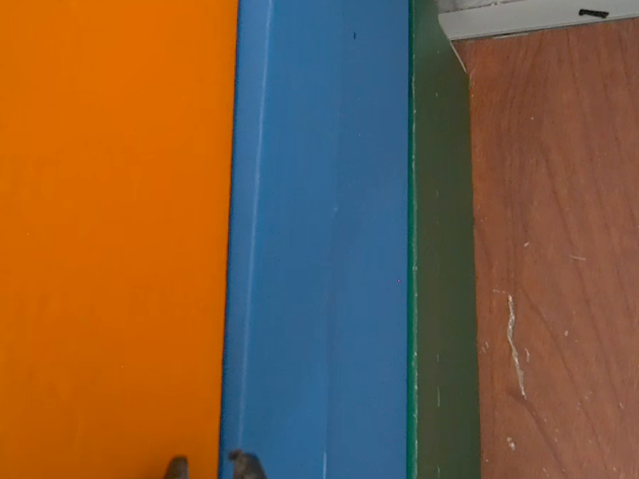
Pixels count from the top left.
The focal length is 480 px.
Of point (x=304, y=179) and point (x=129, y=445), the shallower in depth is point (x=129, y=445).
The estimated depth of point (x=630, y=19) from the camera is 31.1 cm.
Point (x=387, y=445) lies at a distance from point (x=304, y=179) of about 10.4 cm.
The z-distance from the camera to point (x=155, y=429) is 9.2 cm.
